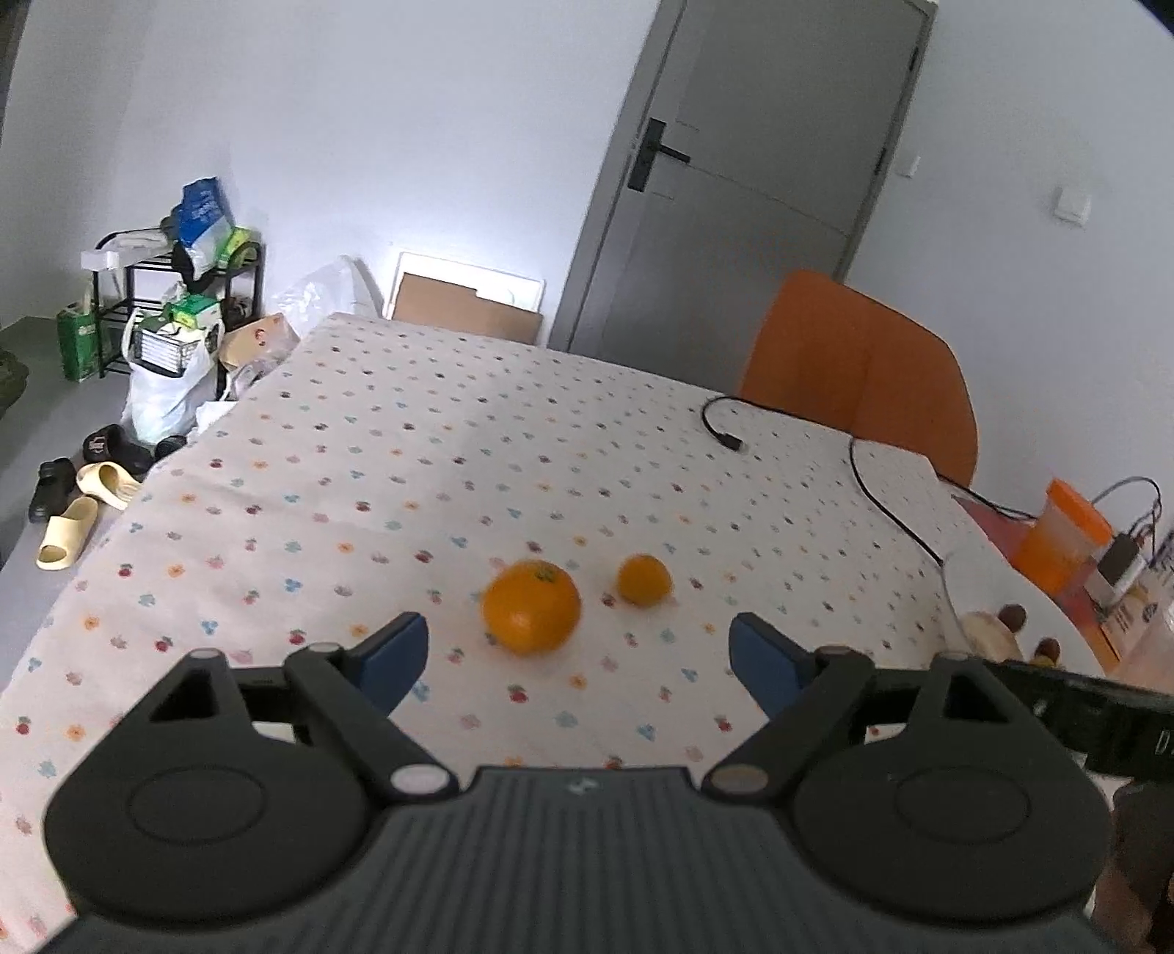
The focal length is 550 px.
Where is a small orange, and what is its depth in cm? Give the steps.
Position in the image: (644, 580)
Endpoints: (637, 606), (652, 556)
Apparent span = √((652 - 637)² + (606 - 556)²) = 52 px
Physical span ≈ 2.5 cm
Distance = focal length · physical span / apparent span = 550 · 2.5 / 52 = 26.4 cm
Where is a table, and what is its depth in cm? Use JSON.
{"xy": [367, 456], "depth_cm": 29.5}
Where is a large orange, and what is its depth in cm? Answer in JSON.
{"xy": [530, 606], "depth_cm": 20.5}
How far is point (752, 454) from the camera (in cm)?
45.0
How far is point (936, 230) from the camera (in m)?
1.176
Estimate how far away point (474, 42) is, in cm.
115.7
